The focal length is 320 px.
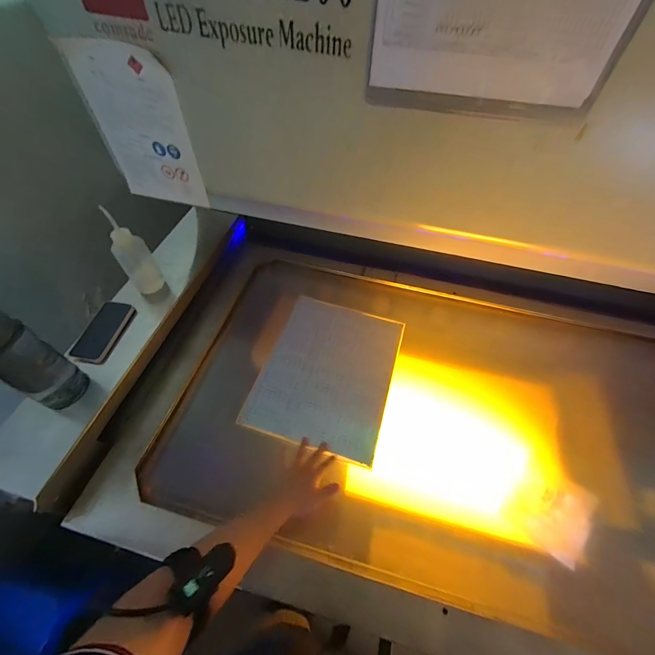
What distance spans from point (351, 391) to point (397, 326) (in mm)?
248

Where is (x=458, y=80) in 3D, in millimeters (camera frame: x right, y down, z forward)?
(189, -357, 460)

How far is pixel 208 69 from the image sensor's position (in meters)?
0.518

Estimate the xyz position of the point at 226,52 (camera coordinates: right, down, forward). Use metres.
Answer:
(-0.157, -0.428, 0.494)

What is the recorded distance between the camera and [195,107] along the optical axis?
0.578 m

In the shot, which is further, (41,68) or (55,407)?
(41,68)

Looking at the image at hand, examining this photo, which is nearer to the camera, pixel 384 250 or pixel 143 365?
pixel 143 365

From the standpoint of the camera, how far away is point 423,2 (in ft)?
1.311

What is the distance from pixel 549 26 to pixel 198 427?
0.946 metres

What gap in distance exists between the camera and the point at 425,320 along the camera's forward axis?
3.491 feet

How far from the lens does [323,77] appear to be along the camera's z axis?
0.490m

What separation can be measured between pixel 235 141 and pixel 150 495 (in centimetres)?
73.9

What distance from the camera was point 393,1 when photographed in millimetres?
405

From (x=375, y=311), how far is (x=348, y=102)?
0.675 metres

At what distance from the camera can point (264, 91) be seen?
1.710 feet

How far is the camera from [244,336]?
0.926 metres

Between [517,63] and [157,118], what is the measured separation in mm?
610

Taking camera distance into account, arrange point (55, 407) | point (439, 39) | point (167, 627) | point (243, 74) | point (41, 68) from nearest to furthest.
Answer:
point (167, 627), point (439, 39), point (243, 74), point (55, 407), point (41, 68)

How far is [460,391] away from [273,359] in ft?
1.968

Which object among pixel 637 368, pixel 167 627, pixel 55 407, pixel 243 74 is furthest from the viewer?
pixel 637 368

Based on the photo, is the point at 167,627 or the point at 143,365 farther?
the point at 143,365

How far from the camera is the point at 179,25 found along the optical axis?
1.585 feet

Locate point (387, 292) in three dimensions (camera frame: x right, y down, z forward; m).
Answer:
(0.205, -0.120, 1.081)
